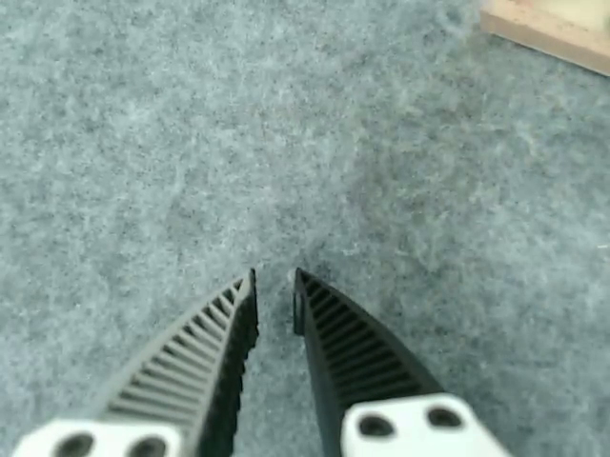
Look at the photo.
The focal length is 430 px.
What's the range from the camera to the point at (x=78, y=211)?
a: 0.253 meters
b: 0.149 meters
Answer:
b
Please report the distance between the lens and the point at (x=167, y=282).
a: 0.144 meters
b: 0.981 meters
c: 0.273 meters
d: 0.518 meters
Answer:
a
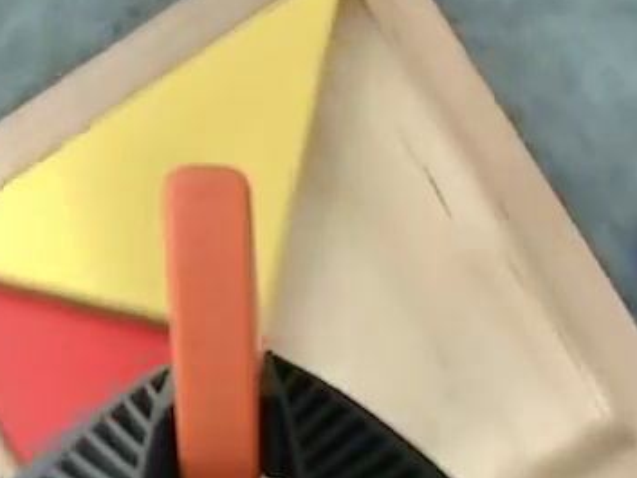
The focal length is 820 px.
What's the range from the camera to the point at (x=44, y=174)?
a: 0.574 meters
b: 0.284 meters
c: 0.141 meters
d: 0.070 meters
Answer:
c
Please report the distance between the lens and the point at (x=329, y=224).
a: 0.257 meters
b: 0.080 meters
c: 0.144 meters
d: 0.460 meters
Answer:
c
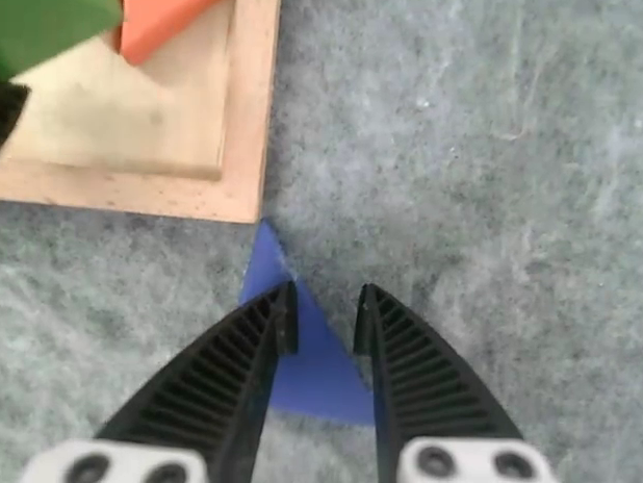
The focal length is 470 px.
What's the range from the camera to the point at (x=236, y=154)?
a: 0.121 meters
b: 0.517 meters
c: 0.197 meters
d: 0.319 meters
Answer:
a
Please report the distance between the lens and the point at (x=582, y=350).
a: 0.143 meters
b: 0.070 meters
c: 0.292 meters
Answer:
a
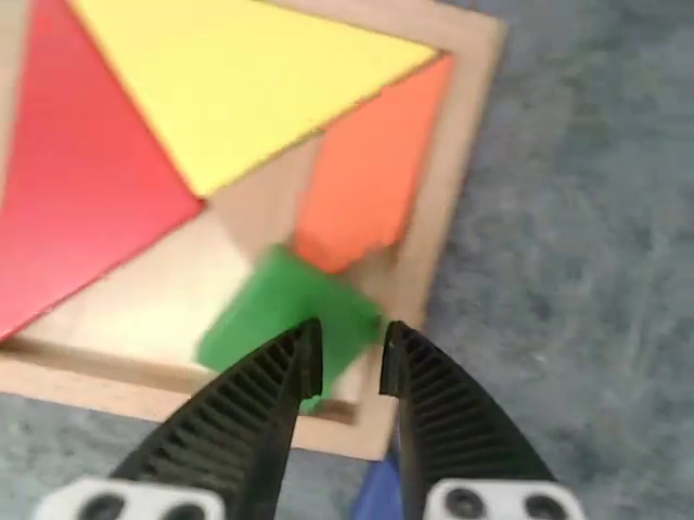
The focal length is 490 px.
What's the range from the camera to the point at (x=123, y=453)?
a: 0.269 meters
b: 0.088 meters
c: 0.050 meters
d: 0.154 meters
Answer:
d
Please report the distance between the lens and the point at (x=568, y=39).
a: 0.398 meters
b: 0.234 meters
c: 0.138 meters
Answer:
c
